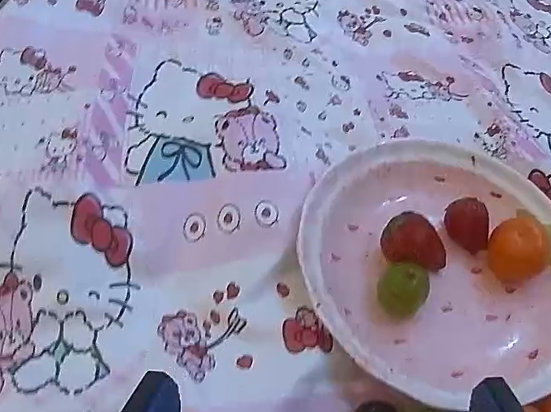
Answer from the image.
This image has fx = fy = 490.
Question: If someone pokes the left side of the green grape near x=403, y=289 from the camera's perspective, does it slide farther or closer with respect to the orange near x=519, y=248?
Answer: Closer.

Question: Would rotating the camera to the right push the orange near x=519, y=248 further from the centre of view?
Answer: No.

